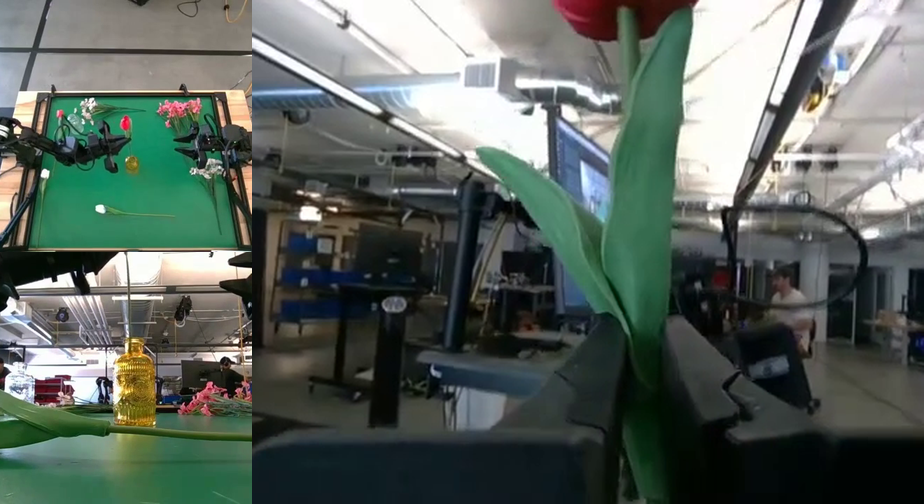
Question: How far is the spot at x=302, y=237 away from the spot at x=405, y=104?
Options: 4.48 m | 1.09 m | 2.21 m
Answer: 2.21 m

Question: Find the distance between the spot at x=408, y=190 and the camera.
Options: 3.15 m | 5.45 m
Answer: 5.45 m

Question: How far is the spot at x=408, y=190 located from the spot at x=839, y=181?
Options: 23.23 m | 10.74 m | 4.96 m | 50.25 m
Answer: 4.96 m

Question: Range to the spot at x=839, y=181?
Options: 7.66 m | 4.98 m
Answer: 4.98 m

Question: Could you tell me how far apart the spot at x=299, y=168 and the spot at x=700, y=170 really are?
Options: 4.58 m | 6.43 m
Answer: 4.58 m

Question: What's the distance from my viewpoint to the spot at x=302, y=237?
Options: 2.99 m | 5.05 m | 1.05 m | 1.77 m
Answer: 5.05 m

